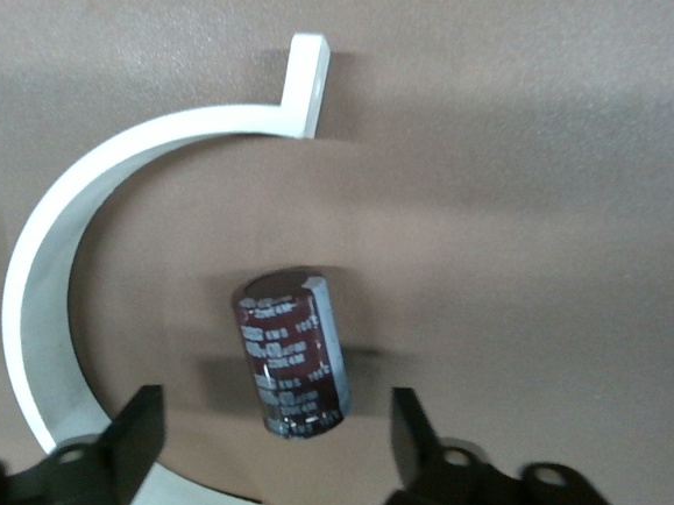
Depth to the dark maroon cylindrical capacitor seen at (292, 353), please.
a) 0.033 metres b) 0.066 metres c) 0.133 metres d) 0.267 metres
c) 0.133 metres
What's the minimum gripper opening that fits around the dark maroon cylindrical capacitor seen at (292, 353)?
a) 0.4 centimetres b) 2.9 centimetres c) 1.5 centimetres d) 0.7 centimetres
b) 2.9 centimetres
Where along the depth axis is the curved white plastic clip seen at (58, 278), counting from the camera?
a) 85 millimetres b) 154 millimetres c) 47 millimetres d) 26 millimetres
b) 154 millimetres
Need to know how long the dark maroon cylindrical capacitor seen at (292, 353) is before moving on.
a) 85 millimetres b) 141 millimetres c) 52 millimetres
c) 52 millimetres
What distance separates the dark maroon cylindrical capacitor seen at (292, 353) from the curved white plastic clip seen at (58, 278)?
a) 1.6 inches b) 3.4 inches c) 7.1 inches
b) 3.4 inches
